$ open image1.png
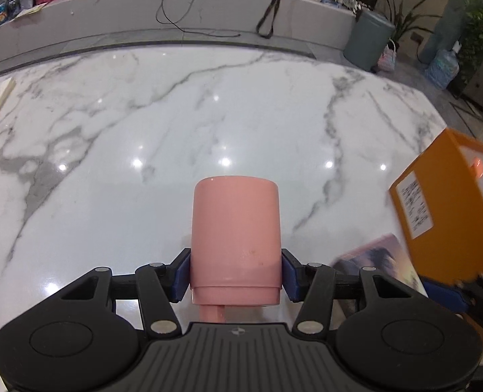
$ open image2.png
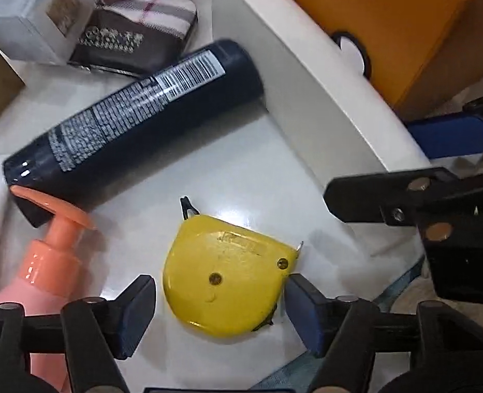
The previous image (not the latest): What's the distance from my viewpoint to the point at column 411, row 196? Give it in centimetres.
I'd say 23.4 cm.
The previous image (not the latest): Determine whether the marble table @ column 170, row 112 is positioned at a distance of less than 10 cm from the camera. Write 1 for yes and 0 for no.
0
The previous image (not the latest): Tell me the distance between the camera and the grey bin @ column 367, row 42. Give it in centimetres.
It's about 123.3 cm away.
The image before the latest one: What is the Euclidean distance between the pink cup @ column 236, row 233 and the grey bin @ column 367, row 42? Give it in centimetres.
About 170.4 cm, straight-line.
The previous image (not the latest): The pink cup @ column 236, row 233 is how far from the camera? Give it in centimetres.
That's 12.0 cm.
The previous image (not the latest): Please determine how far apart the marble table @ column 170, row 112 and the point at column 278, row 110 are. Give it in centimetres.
Somewhere around 13.7 cm.
